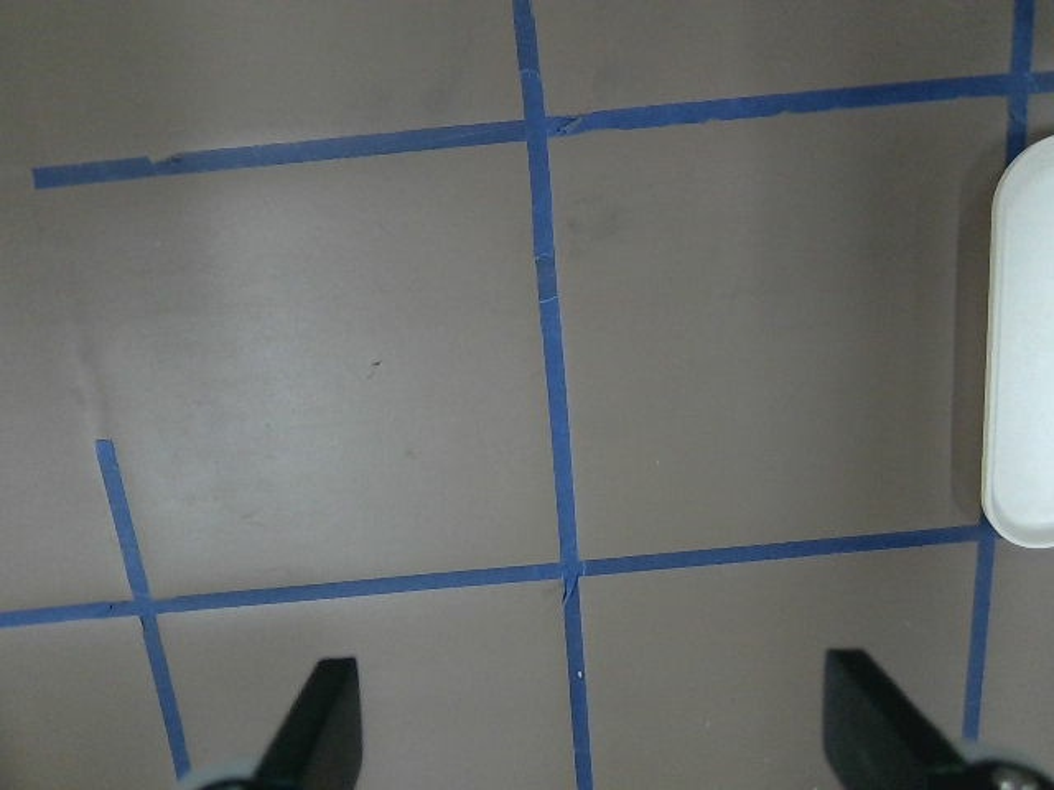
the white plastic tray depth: 41.8 cm
